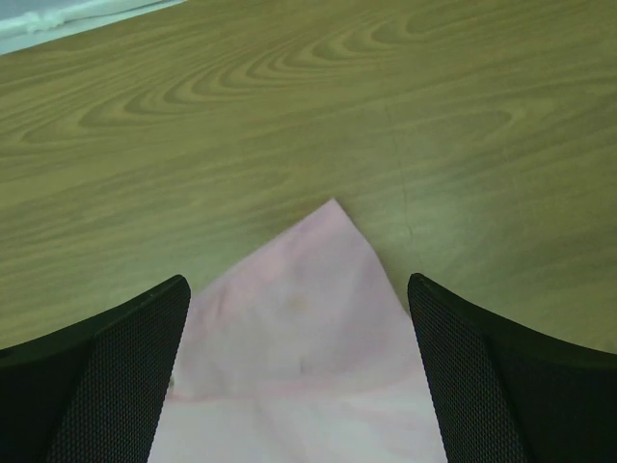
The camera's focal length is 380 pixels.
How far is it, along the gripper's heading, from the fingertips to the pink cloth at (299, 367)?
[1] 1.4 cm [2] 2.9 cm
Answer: 1
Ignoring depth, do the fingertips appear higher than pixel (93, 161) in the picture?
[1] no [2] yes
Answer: 1
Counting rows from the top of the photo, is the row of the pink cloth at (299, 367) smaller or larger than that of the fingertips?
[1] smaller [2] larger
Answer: 2
